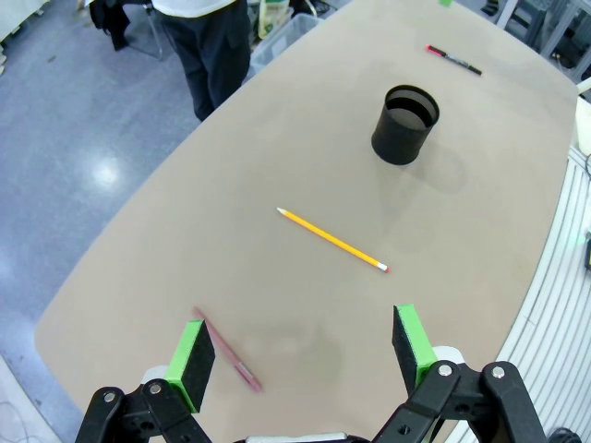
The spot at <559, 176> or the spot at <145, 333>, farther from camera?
The spot at <559, 176>.
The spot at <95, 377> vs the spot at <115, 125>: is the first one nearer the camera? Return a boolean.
True
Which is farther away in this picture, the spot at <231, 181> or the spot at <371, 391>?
The spot at <231, 181>.
